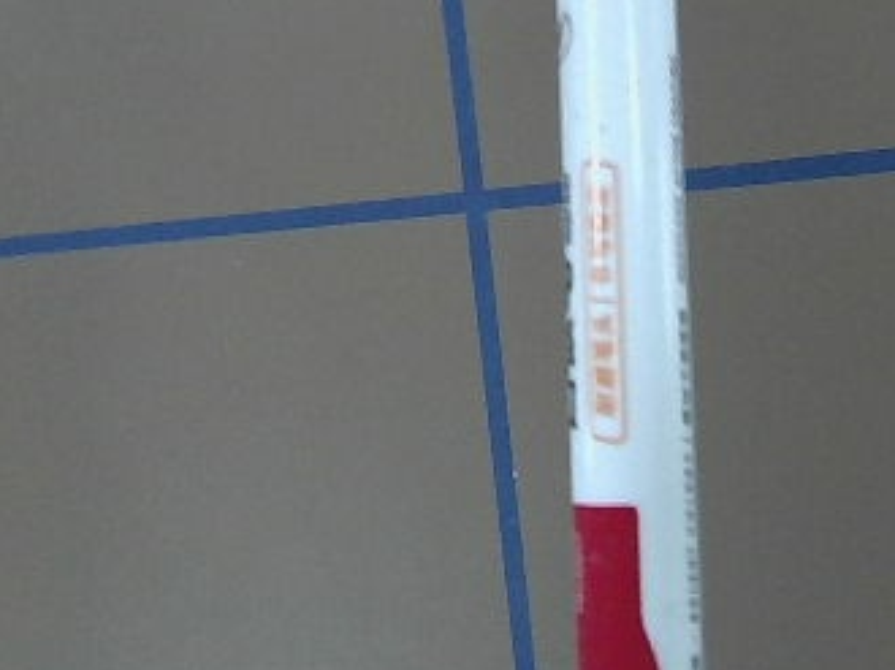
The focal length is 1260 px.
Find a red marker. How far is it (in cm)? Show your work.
Pixel: (635, 462)
Edges: (574, 364), (690, 360)
Span in pixels = √((690 - 574)² + (364 - 360)²) = 116 px
Real span ≈ 1.3 cm
Depth = focal length × real span / span in pixels = 1260 × 1.3 / 116 = 14.1 cm
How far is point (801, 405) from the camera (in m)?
0.48
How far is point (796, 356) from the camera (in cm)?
48.3
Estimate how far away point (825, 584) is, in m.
0.48
